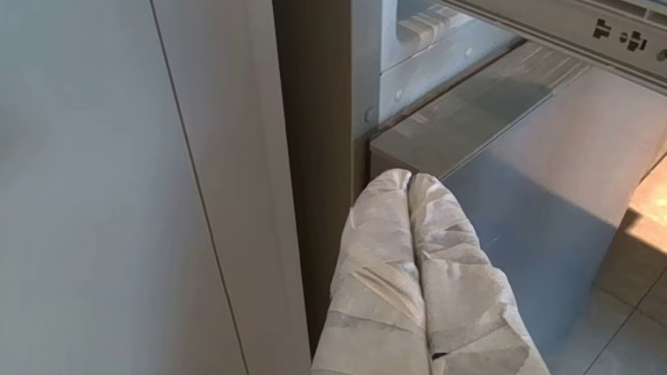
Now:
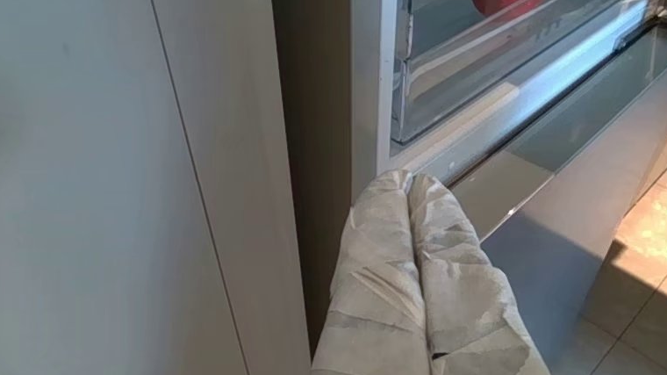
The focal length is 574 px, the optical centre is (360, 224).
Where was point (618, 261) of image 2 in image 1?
[633, 229]
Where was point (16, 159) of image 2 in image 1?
out of view
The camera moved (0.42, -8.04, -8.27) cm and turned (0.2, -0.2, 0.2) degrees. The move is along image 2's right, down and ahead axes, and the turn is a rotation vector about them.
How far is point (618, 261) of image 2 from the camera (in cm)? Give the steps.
Same point in image 1: (633, 229)
Lens distortion: small
With the camera's turn undone = (633, 229) rotated by (-0.2, 0.2, -0.2) degrees = (635, 230)
Disparity in y = 230 − 261 = -31 px
Pixels from centre = 230 − 224 = 6 px
Depth = (focal length × move down − pixels from centre × move ahead) / disparity = (574 × (-8.04) − 6 × (-8.27)) / (-31) = (-4614.96 − (-49.62)) / (-31) = -4565.34 / (-31) = 147.3 cm
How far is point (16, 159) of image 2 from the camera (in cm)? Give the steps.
Same point in image 1: out of view, so can't triangulate
Depth by eye ≈ 22.7 cm
